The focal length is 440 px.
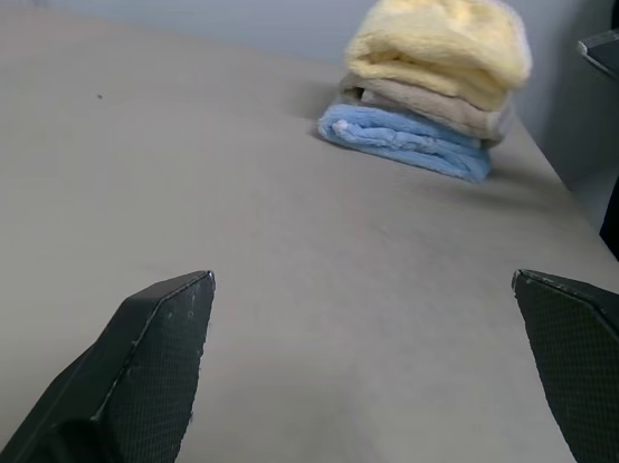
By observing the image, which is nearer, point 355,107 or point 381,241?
point 381,241

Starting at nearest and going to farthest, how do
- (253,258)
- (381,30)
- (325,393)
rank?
(325,393) → (253,258) → (381,30)

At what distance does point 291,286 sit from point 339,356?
5.1 cm

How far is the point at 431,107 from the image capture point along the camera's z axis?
1.259ft

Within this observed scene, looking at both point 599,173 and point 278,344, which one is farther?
point 599,173

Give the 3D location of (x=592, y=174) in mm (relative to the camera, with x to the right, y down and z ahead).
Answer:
(547, -110, 831)

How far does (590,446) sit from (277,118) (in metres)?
0.402

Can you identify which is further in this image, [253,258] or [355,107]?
[355,107]

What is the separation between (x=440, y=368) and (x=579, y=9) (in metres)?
0.830

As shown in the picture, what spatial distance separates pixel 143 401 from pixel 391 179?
325mm

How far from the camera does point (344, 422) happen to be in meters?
0.171

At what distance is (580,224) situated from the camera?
0.352 metres

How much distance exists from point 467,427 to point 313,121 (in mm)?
337

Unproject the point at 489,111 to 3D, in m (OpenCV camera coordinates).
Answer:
(0.155, -0.104, 0.376)

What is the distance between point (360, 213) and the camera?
1.021 ft

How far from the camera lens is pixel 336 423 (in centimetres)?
17.0

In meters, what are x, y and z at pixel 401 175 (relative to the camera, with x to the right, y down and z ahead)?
(0.080, -0.048, 0.380)

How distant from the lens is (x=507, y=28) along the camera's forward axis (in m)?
0.382

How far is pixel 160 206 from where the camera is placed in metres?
0.278

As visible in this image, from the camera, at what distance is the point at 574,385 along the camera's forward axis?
77 mm

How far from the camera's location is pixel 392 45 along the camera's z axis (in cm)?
37.9

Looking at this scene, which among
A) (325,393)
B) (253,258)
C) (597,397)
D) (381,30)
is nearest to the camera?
(597,397)

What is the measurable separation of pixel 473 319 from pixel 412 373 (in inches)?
2.26
